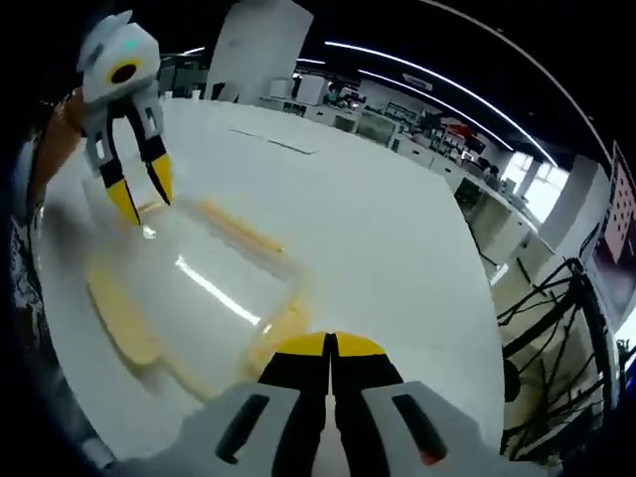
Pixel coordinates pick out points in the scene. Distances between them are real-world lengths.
range the point at (332, 266) to the point at (489, 231) ... 2915 millimeters
camera depth of the point at (181, 184) ... 241 millimeters
depth reading for the point at (309, 132) ... 701 millimeters
the point at (489, 231) distance from viewpoint ... 2204 millimeters
